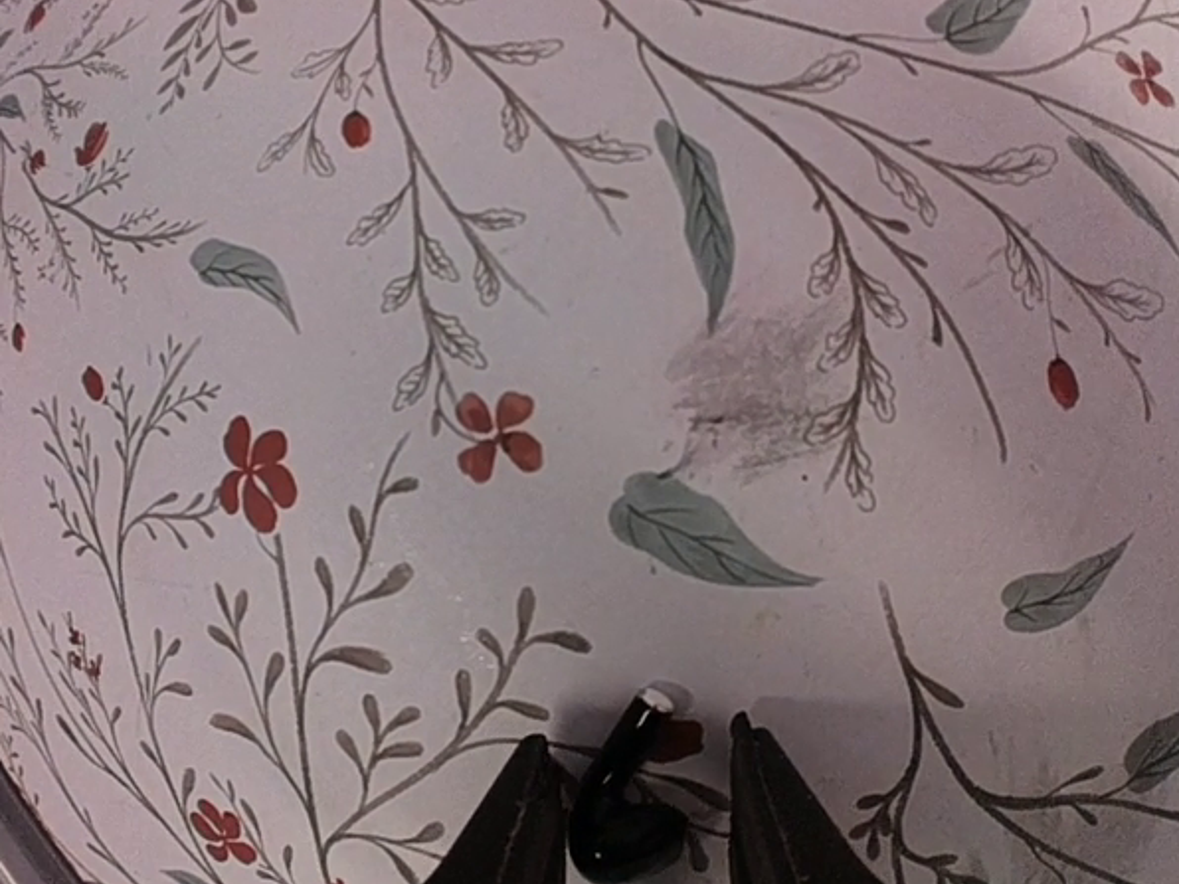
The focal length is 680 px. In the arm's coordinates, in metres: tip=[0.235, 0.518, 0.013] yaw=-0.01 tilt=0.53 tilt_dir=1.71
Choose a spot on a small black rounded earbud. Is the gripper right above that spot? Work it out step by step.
Small black rounded earbud: pixel (622, 839)
Where the gripper would land: (645, 759)
Offset right in the image ≈ -0.003 m
Offset up in the image ≈ -0.013 m
Image right, in the arm's axes = (cos(yaw), sin(yaw)) = (cos(-0.01), sin(-0.01)) = (1.000, -0.010)
Image up, in the arm's axes = (-sin(yaw), cos(yaw)) = (0.010, 1.000)
Move = offset right × image right + offset up × image up = -0.003 × (1.000, -0.010) + (-0.013) × (0.010, 1.000) = (-0.003, -0.013) m
New position = tip + move = (0.235, 0.518) + (-0.003, -0.013) = (0.232, 0.505) m
Distance to move = √((-0.003)² + (-0.013)²) = 0.013 m
Lined up (within 0.02 m)? 0.013 < 0.02, so yes
